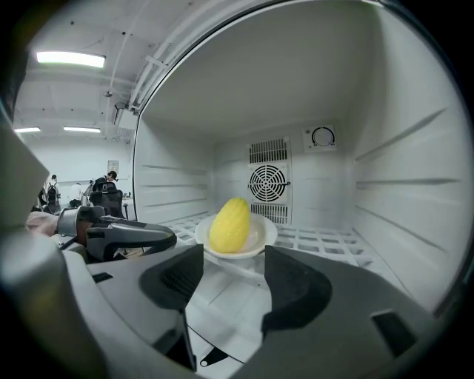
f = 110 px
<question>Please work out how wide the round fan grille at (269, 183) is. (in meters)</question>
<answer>0.082 m, roughly.</answer>
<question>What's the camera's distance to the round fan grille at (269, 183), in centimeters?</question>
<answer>The depth is 24.0 cm.</answer>
